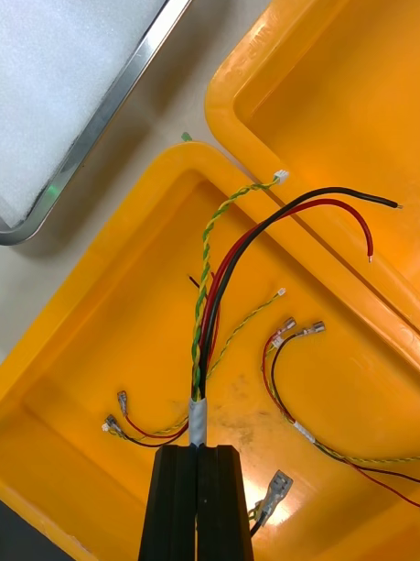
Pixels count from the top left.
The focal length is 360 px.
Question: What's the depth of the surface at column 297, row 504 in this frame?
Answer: 12.6 inches

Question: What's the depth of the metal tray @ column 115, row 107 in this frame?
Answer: 8.8 inches

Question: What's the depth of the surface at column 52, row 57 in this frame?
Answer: 9.8 inches

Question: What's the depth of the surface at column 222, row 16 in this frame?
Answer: 9.2 inches

